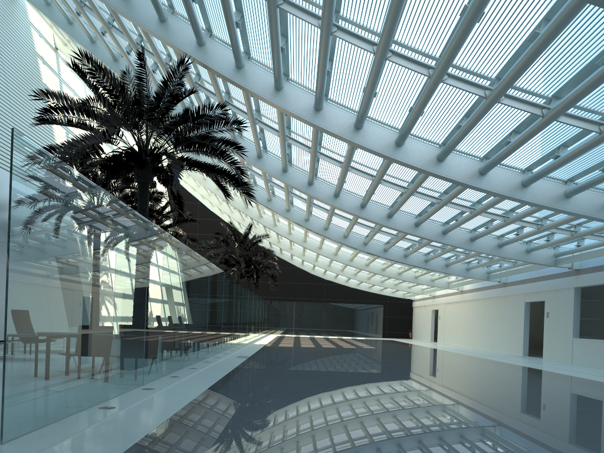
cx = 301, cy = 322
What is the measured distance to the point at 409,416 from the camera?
656cm

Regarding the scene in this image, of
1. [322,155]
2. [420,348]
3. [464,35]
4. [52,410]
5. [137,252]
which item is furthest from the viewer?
[420,348]

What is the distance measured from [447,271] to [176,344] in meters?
16.0

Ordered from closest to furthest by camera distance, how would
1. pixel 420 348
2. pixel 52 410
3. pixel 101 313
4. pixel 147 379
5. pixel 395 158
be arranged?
pixel 52 410, pixel 101 313, pixel 147 379, pixel 395 158, pixel 420 348

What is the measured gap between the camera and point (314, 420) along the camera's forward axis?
6052 millimetres

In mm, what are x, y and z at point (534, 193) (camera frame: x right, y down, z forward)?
(5020, -2778, 11123)

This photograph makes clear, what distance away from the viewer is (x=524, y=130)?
9.48 metres

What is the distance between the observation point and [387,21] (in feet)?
23.5

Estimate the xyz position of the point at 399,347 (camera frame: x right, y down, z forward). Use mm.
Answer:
(5093, 1308, 26993)

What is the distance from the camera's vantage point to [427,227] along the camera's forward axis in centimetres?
1720

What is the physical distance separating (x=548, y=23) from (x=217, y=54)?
6.97 metres

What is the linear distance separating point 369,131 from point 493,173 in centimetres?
283

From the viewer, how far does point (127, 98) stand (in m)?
10.9

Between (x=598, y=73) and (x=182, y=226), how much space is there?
1496 inches

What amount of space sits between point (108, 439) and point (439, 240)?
571 inches

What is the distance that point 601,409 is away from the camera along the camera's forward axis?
7.82 m

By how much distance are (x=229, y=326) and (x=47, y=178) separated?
13778 mm

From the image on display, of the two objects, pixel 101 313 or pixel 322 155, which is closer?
pixel 101 313

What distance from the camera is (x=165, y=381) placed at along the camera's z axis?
8.86 metres

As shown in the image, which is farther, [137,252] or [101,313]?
[137,252]

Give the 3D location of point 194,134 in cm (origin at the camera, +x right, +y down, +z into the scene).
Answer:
(-242, -424, 1164)

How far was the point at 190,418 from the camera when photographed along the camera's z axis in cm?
592

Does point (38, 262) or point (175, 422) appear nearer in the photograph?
point (38, 262)
